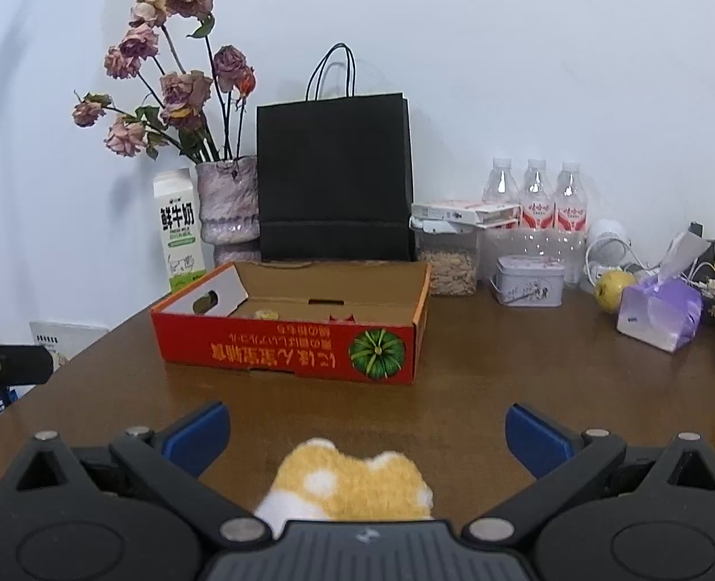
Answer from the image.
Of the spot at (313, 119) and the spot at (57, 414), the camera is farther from the spot at (313, 119).
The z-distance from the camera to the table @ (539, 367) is 45.3 cm.
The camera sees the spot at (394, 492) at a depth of 23.4 cm.
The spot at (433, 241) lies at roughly 67.2 cm from the camera.
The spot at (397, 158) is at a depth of 61.2 cm.
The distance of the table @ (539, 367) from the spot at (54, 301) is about 128.0 cm.
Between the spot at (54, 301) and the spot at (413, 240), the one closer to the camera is the spot at (413, 240).
